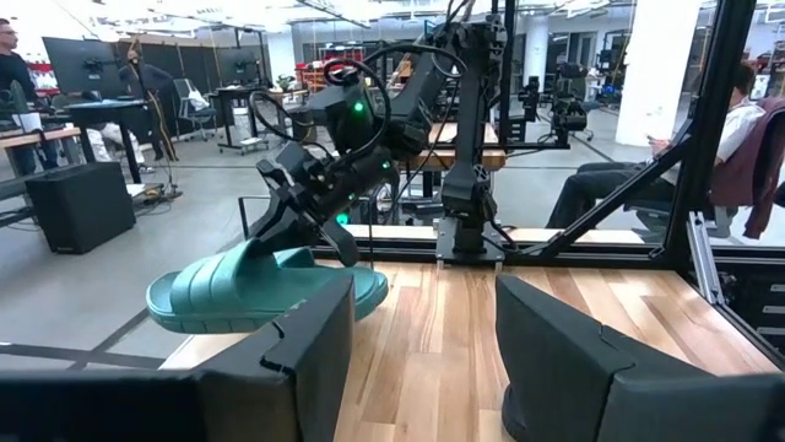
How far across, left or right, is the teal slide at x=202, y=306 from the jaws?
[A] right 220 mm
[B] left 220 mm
B
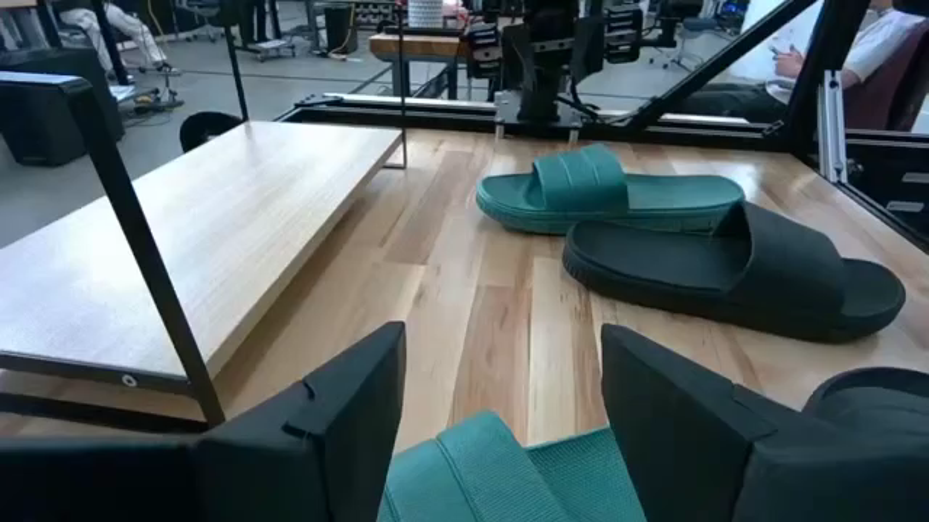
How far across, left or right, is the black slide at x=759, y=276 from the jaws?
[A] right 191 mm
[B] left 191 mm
A
